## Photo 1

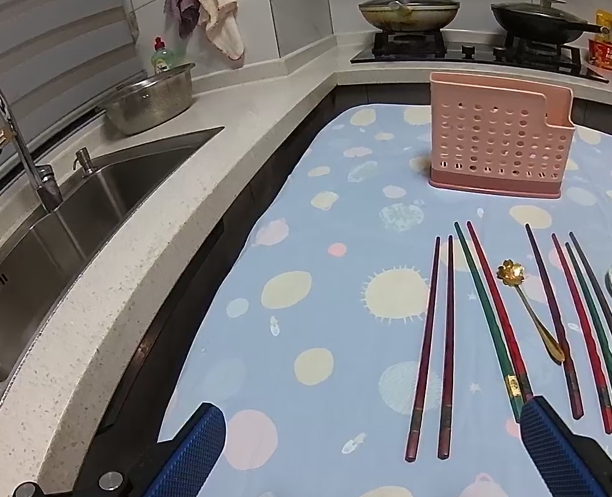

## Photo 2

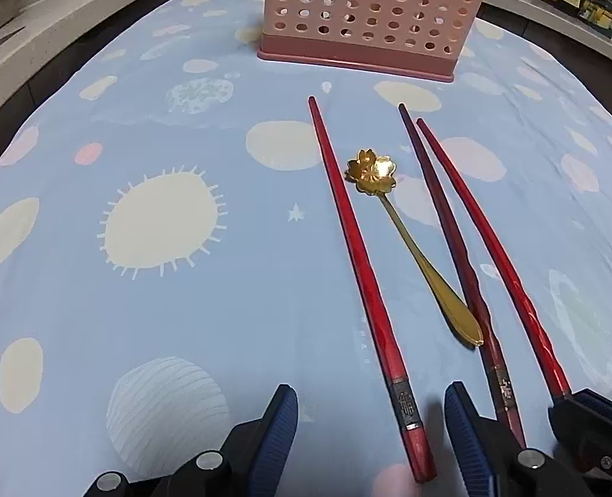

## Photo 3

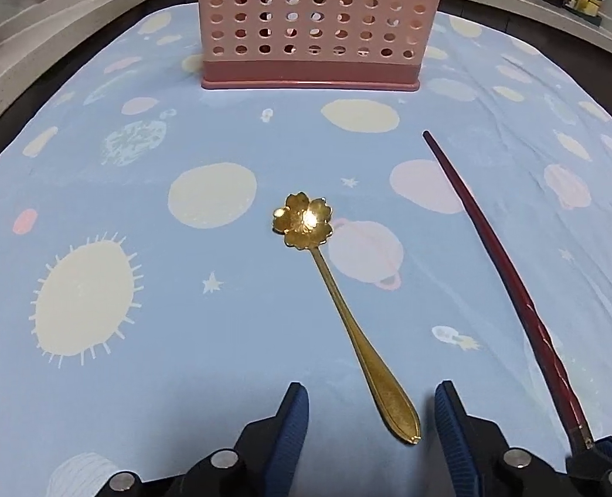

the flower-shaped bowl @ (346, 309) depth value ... 14 cm
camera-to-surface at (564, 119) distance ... 28 cm
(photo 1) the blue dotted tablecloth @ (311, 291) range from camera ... 35 cm
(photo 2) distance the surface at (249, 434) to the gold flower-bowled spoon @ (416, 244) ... 12 cm
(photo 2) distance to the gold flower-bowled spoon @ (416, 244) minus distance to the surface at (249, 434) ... 8 cm
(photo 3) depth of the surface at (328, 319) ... 14 cm
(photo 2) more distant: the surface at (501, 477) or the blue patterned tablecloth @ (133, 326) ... the blue patterned tablecloth @ (133, 326)
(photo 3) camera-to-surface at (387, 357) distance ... 13 cm
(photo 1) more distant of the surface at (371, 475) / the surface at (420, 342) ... the surface at (420, 342)
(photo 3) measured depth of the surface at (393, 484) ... 10 cm
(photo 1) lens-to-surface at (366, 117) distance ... 67 cm
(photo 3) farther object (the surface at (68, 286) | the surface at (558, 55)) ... the surface at (558, 55)
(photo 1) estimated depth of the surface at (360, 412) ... 24 cm
